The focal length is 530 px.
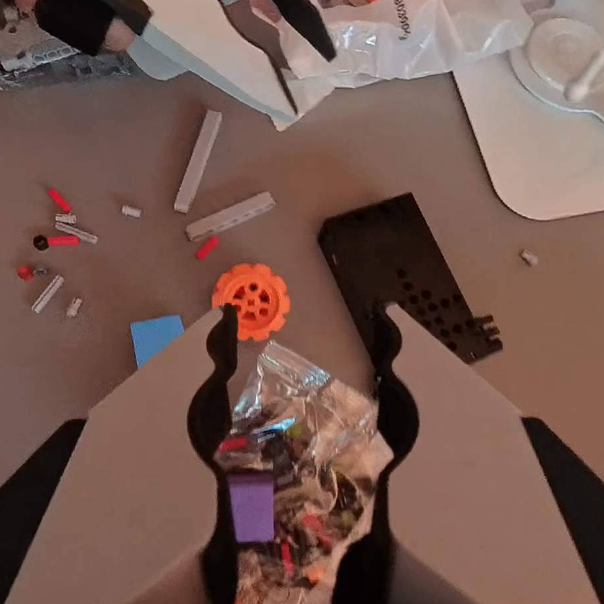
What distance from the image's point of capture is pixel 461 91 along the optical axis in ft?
1.234

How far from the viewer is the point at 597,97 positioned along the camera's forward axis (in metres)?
0.385

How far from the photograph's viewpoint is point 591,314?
33.2 cm

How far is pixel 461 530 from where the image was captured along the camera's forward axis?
0.070 meters

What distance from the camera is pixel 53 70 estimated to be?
0.341m

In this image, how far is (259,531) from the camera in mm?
229
